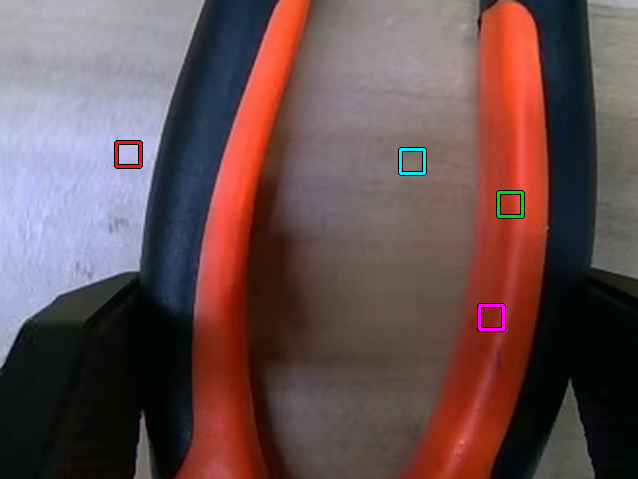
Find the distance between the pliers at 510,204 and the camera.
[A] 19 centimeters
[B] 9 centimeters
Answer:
[B]
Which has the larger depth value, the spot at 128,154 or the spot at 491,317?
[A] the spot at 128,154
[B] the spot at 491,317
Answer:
[A]
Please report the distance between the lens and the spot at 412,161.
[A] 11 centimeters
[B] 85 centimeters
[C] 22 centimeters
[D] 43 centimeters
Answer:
[A]
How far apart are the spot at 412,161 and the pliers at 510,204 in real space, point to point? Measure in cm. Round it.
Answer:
2 centimeters.
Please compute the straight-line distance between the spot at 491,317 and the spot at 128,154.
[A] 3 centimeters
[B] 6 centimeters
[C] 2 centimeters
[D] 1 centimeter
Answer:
[B]
